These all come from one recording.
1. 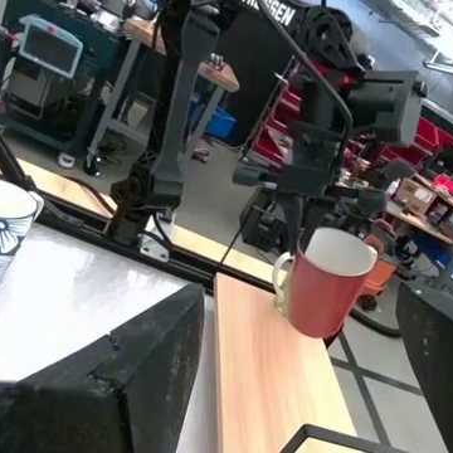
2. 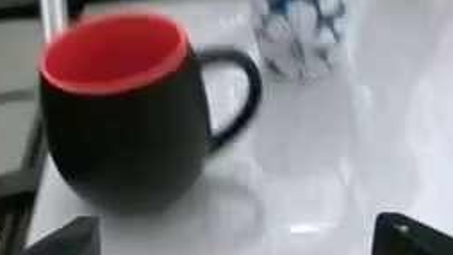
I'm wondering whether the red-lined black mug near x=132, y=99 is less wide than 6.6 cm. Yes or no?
No.
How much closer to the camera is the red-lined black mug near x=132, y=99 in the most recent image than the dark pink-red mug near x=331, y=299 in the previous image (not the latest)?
20.1 cm.
